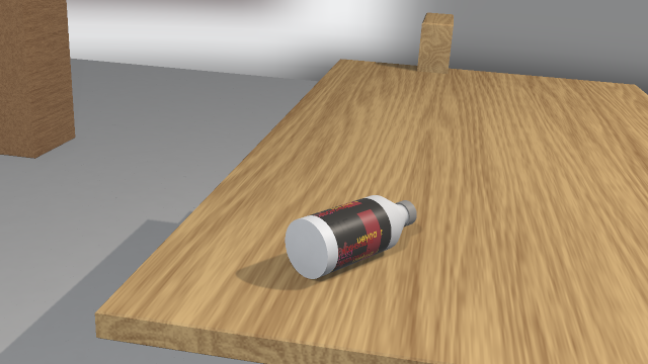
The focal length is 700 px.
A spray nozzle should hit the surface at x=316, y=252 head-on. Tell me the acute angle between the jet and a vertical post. 90°
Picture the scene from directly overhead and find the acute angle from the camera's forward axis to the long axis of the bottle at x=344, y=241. 44°
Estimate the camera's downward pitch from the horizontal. 20°
